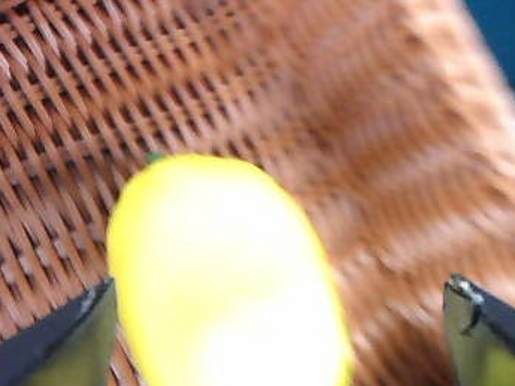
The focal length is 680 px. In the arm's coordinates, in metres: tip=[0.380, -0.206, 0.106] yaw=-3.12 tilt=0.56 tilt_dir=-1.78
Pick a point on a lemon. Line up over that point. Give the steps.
Lemon: pixel (230, 307)
Spot straight below the gripper: (268, 299)
Error right in the picture ~ -0.009 m
Error up in the picture ~ -0.002 m
Picture right, in the arm's axes = (cos(yaw), sin(yaw)) = (cos(-3.12), sin(-3.12)) = (-1.000, -0.022)
Picture up, in the arm's axes = (-sin(yaw), cos(yaw)) = (0.022, -1.000)
Move = error right * picture right + error up * picture up = -0.009 * (-1.000, -0.022) + (-0.002) * (0.022, -1.000) = (0.009, 0.002) m
Goal = tip + move = (0.380, -0.206) + (0.009, 0.002) = (0.389, -0.204) m
Length of the move = sqrt(0.009**2 + 0.002**2) = 0.009 m
Lined up already (within 0.02 m)? 0.009 < 0.02, so yes
